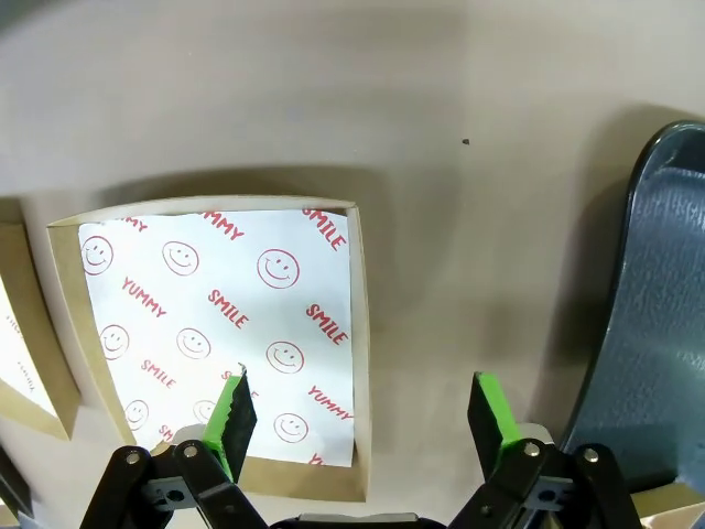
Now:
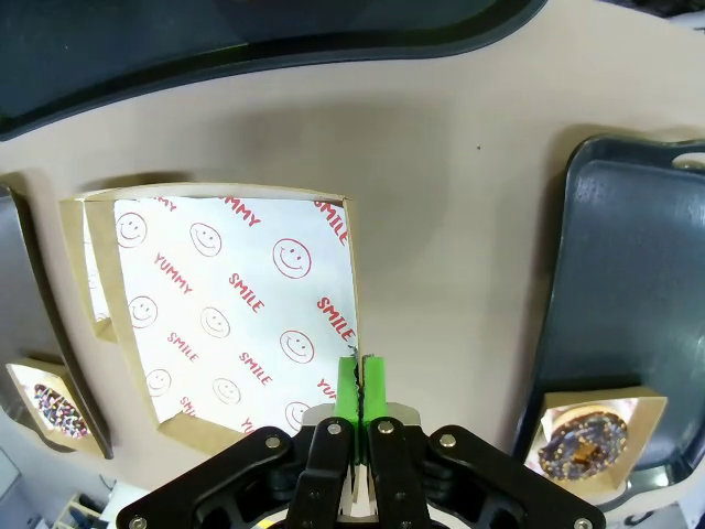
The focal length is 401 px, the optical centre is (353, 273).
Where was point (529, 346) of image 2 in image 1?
hidden
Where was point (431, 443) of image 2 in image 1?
on the gripper
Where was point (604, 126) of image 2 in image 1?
[677, 109]
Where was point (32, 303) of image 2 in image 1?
out of view
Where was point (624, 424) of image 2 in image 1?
out of view
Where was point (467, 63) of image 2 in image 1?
out of view
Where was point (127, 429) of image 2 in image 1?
[42, 489]
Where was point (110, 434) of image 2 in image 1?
[30, 490]
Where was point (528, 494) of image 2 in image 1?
on the gripper
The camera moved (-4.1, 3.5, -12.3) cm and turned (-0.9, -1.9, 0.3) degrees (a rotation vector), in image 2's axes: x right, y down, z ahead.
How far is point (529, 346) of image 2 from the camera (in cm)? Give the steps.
In image 1: hidden, so can't triangulate
Depth by eye ≈ 31.2 cm
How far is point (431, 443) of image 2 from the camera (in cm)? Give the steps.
In image 1: it moves with the camera, so can't triangulate
Depth by eye ≈ 9.6 cm
